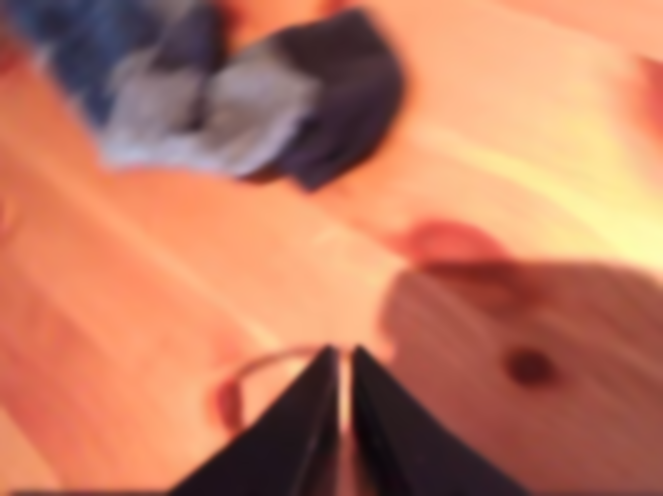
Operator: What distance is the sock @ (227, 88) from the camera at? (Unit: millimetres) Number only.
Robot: 235
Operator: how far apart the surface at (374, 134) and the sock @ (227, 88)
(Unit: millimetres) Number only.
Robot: 57
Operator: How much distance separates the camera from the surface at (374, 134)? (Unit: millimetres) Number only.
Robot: 225
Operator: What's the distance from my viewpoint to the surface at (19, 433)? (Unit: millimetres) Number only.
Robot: 262
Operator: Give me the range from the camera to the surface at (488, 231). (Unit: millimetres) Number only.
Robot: 204
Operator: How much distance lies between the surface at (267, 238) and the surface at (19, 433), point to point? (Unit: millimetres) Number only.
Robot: 130
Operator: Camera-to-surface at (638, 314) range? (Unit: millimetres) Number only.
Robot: 181
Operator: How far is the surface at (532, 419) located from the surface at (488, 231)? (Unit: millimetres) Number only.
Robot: 58
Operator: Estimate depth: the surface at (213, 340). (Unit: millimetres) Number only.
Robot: 237
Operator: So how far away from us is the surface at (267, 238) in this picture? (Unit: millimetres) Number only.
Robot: 238
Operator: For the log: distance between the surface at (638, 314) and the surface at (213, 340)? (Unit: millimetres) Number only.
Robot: 141
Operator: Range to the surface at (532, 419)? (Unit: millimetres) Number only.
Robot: 186
